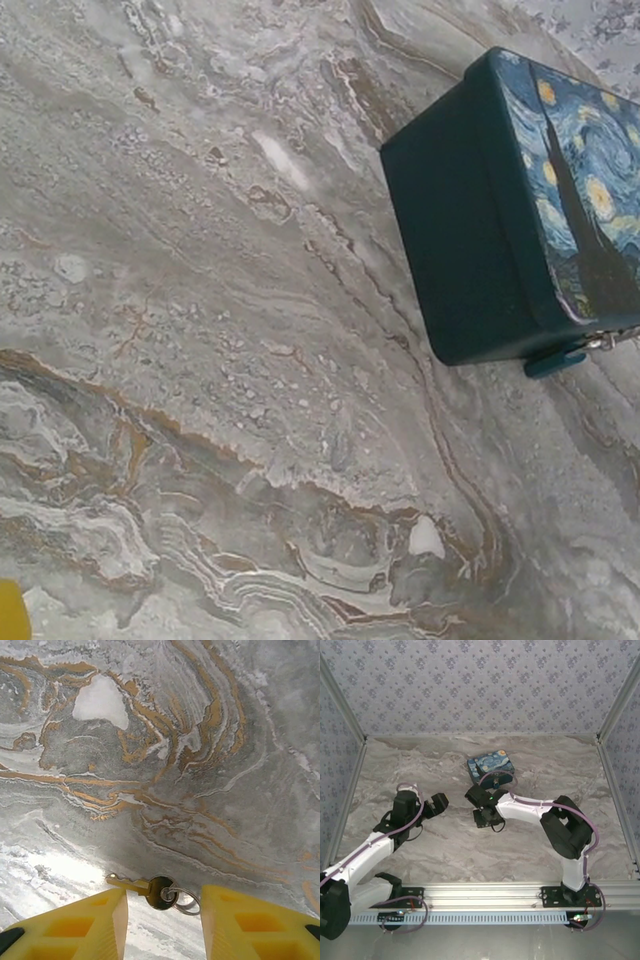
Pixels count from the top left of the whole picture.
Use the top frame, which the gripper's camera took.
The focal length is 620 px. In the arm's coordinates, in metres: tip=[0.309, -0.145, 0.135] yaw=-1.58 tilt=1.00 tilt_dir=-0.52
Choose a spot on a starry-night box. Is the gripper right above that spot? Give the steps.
Starry-night box: pixel (556, 206)
Spot straight below the gripper: (87, 618)
Gap right in the picture ~ 0.148 m
Gap up in the picture ~ 0.165 m
Picture right, in the arm's axes = (cos(yaw), sin(yaw)) = (cos(-1.58), sin(-1.58)) = (-0.009, -1.000)
Picture up, in the arm's axes = (-sin(yaw), cos(yaw)) = (1.000, -0.009)
Move = gap right * picture right + gap up * picture up = 0.148 * (-0.009, -1.000) + 0.165 * (1.000, -0.009) = (0.164, -0.149) m
New position = tip + move = (0.309, -0.145) + (0.164, -0.149) = (0.473, -0.294) m
Length of the move = sqrt(0.164**2 + (-0.149)**2) = 0.222 m
Lined up (within 0.02 m)? 0.222 >= 0.02, so no
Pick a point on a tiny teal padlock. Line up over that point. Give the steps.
Tiny teal padlock: pixel (556, 363)
Spot straight below the gripper: (87, 618)
Gap right in the picture ~ 0.222 m
Gap up in the picture ~ 0.131 m
Picture right, in the arm's axes = (cos(yaw), sin(yaw)) = (cos(-1.58), sin(-1.58)) = (-0.009, -1.000)
Picture up, in the arm's axes = (-sin(yaw), cos(yaw)) = (1.000, -0.009)
Move = gap right * picture right + gap up * picture up = 0.222 * (-0.009, -1.000) + 0.131 * (1.000, -0.009) = (0.129, -0.223) m
New position = tip + move = (0.309, -0.145) + (0.129, -0.223) = (0.438, -0.368) m
Length of the move = sqrt(0.129**2 + (-0.223)**2) = 0.258 m
Lined up to begin with (within 0.02 m)? 0.258 >= 0.02, so no
